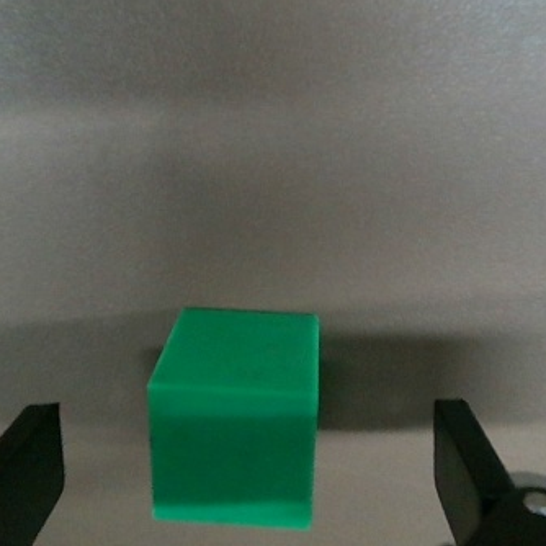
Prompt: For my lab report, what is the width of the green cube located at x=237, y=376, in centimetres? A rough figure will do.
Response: 3 centimetres or so.

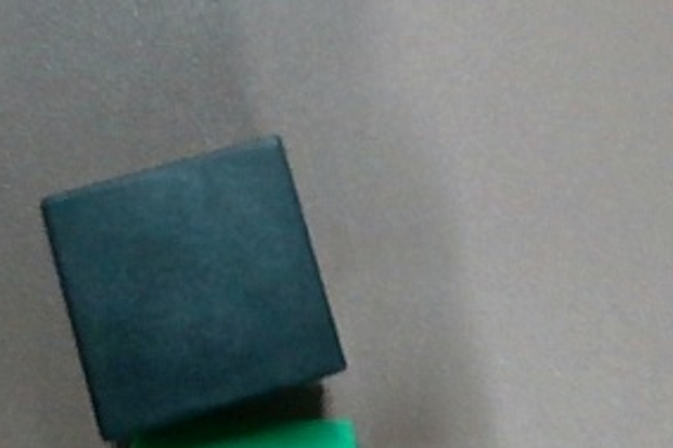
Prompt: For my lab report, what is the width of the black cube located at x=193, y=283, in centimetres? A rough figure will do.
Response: 3 centimetres or so.

